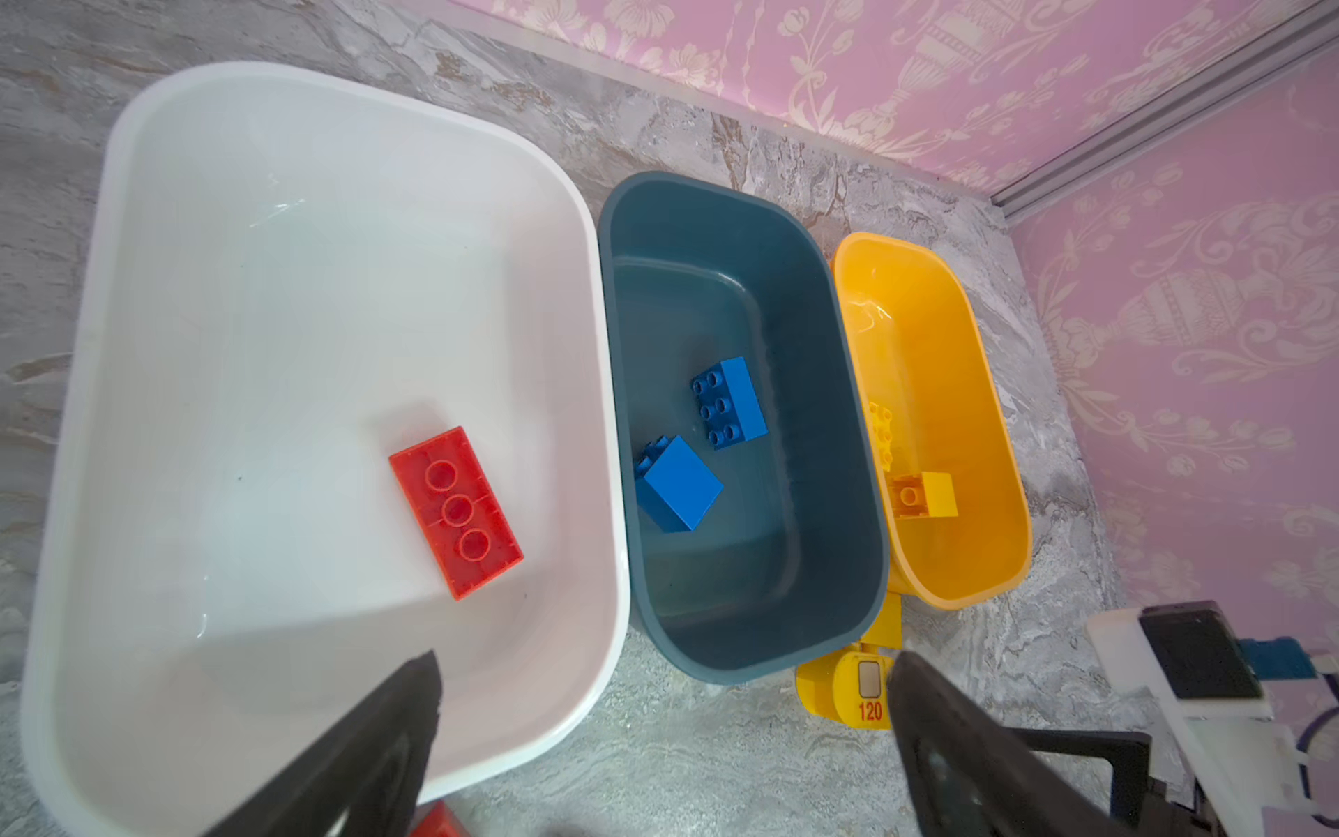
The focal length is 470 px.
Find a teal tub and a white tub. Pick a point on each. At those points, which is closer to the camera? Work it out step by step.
Teal tub: at (724, 217), depth ≈ 29.3 cm
White tub: at (109, 290), depth ≈ 13.8 cm
Compare the depths: 13.8 < 29.3
Closer to the camera: white tub
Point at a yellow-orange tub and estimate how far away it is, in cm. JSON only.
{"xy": [992, 434], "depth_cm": 37.0}
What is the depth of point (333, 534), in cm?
20.2
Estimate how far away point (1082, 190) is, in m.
0.608
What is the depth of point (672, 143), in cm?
36.2
